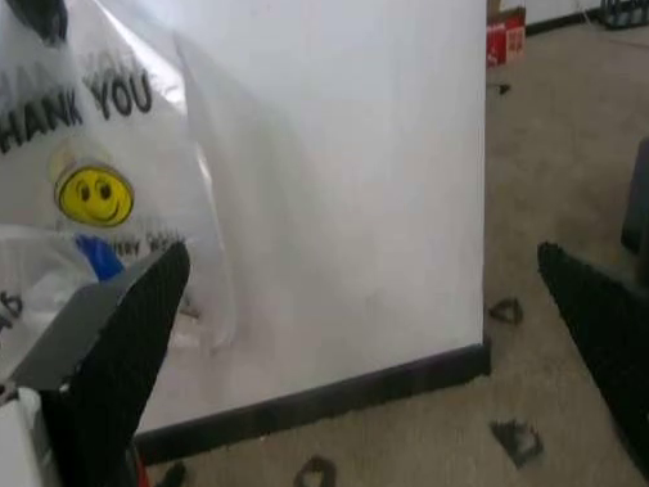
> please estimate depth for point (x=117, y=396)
Roughly 8.2 cm.
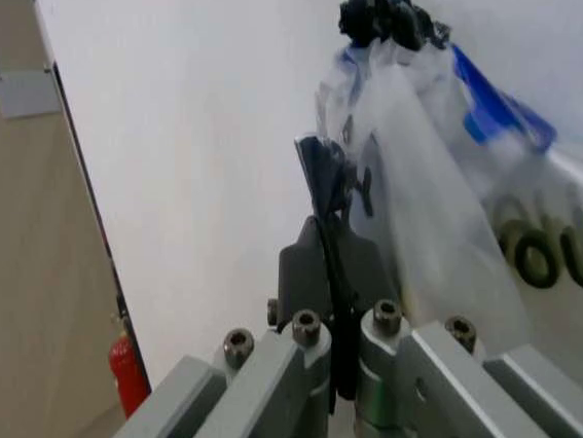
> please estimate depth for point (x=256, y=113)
Roughly 43.7 cm.
